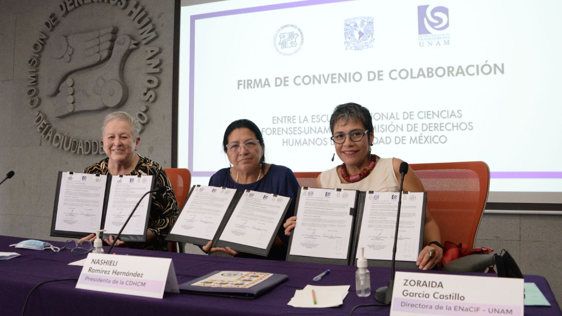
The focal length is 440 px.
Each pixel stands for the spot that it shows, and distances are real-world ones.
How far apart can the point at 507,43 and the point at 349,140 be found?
1.85 m

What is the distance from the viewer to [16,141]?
517 cm

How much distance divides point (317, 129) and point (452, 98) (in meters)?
1.10

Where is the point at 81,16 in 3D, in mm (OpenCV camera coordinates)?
(-2205, -1560, 4863)

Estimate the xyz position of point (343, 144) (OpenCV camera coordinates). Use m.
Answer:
(0.33, -0.07, 2.31)

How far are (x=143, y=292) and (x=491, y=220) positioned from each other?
3050 millimetres

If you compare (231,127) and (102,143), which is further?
(102,143)

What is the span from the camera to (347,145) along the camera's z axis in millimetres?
2289

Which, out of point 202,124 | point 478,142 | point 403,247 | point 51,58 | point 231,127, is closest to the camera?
point 403,247

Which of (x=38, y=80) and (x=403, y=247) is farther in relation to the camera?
(x=38, y=80)

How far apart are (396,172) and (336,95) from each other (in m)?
1.59

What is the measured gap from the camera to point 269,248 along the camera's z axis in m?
1.86

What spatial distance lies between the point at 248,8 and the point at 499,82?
2249 mm

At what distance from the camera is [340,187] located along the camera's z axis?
237cm

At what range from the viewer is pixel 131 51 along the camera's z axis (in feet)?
15.1

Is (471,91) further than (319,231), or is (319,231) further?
(471,91)

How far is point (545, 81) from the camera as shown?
3203mm

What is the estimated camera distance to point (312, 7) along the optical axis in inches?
152

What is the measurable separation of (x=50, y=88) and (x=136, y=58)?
121 centimetres

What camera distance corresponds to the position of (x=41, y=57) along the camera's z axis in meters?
5.06

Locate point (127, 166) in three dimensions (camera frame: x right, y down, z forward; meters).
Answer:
(-0.93, 0.05, 2.68)

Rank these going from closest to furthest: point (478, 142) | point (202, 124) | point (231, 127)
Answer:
point (231, 127) < point (478, 142) < point (202, 124)

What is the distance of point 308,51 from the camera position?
3.87m
